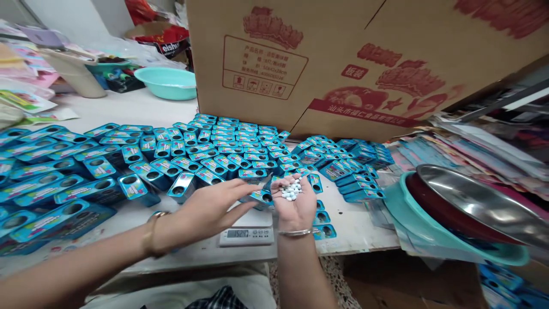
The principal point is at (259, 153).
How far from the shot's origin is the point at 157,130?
0.434 metres

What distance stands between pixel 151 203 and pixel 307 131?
2.246 feet

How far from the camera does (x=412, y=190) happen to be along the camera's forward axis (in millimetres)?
409

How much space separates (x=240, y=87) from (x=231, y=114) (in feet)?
0.480

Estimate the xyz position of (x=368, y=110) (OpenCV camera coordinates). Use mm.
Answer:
(445, -235, 546)

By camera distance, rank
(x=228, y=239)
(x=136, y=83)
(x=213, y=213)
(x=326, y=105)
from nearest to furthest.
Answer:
(x=213, y=213), (x=228, y=239), (x=326, y=105), (x=136, y=83)

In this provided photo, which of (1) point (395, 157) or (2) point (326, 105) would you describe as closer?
(2) point (326, 105)

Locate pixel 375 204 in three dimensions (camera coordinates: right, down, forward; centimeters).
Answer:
(45.9, 26.6, 53.2)

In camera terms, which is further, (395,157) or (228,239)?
(395,157)

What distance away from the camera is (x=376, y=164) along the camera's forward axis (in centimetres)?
64.5

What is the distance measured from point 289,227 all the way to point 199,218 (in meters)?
0.158

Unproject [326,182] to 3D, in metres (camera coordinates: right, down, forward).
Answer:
(0.276, 0.153, 0.549)

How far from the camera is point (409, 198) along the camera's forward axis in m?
0.384

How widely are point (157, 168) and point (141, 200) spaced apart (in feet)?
0.364

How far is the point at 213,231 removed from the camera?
0.535 feet

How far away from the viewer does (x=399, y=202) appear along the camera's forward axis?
0.419 metres

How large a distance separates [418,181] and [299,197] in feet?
1.579

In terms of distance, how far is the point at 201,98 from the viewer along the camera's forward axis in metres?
0.497

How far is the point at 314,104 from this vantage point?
0.510 meters

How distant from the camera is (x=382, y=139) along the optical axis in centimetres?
72.5

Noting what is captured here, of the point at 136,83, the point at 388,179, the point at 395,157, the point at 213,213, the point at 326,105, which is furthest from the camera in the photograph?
the point at 395,157

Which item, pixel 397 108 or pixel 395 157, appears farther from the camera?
pixel 395 157

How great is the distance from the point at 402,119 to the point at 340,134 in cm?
25.7
